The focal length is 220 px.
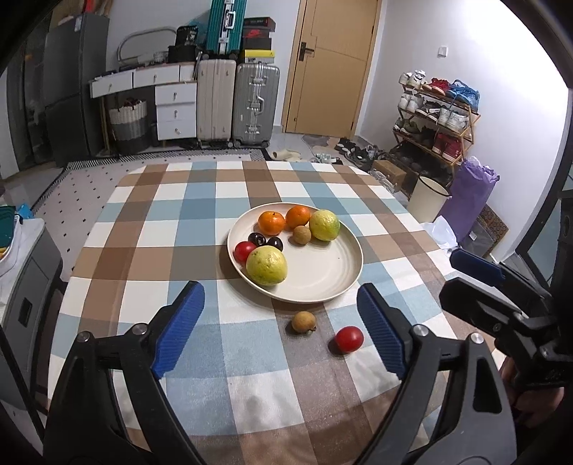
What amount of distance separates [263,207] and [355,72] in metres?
2.428

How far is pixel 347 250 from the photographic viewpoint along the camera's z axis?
1.105 ft

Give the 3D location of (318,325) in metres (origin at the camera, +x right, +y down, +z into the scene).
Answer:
(0.045, 0.122, 0.241)

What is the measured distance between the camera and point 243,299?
255mm

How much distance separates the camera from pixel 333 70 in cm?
188.5

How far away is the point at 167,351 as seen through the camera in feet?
0.215

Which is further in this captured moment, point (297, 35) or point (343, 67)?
point (343, 67)

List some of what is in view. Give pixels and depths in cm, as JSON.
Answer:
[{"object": "cream plate", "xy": [322, 283], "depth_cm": 29.0}, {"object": "loose red tomato", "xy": [349, 339], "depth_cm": 20.5}, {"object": "shoe rack", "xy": [437, 118], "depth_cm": 109.8}, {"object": "loose longan", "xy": [303, 322], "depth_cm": 21.9}, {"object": "white bin", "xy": [428, 202], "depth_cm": 112.0}]

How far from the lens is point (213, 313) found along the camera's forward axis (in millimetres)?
234

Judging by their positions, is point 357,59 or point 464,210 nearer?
point 464,210

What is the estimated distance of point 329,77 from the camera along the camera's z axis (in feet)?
6.349

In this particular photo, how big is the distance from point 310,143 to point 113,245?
81.25 inches

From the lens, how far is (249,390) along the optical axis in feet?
0.558

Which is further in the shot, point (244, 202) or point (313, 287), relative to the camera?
point (244, 202)

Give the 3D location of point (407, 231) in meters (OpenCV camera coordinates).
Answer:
(0.273, 0.016, 0.422)

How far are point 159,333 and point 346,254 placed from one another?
0.304 meters

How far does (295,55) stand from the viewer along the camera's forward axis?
1.713 metres

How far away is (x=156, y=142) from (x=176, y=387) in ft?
6.406
